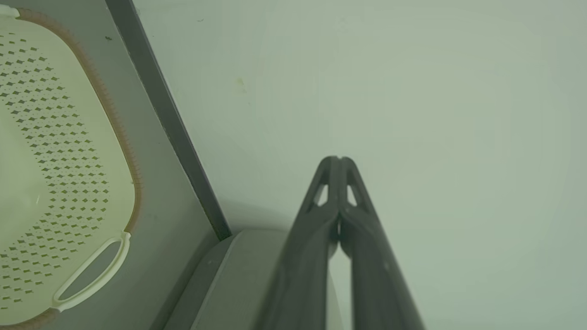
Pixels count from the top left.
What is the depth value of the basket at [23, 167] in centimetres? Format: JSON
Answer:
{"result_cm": 47}
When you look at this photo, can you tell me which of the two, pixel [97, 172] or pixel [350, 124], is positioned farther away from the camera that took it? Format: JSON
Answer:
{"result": "pixel [350, 124]"}
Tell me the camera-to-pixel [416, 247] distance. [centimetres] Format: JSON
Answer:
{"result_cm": 75}
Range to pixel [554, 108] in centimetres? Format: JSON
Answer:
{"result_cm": 50}
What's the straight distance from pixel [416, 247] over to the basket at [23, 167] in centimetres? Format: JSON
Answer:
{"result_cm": 78}
